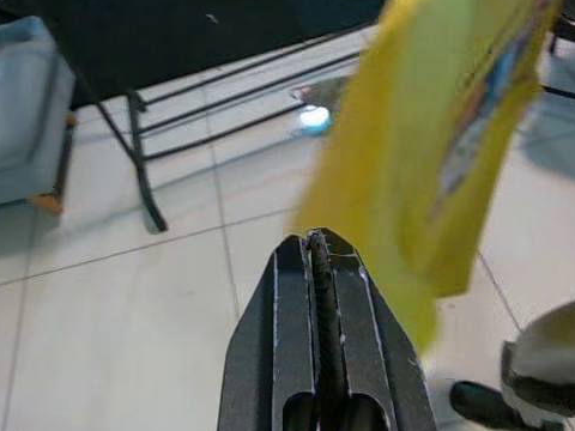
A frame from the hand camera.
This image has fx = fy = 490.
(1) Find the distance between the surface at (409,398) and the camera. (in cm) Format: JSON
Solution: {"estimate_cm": 6.9}
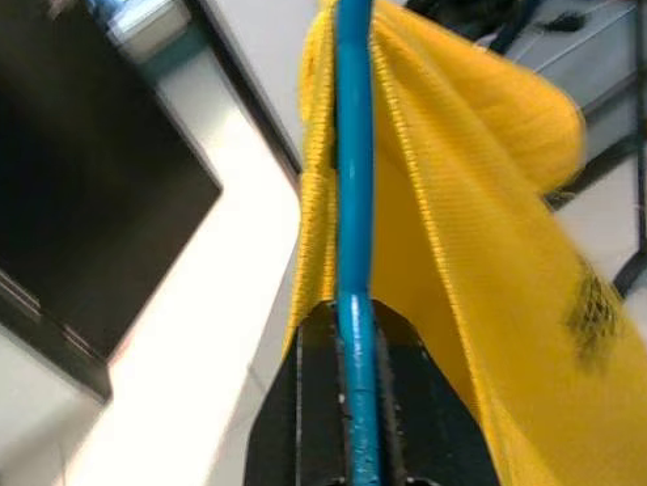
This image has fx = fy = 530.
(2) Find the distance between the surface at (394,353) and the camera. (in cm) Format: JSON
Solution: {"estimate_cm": 8.4}
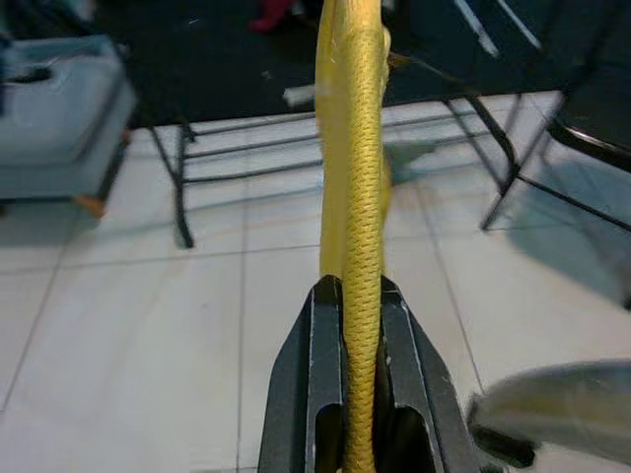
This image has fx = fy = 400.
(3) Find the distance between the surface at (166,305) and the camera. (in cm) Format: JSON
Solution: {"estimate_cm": 96.8}
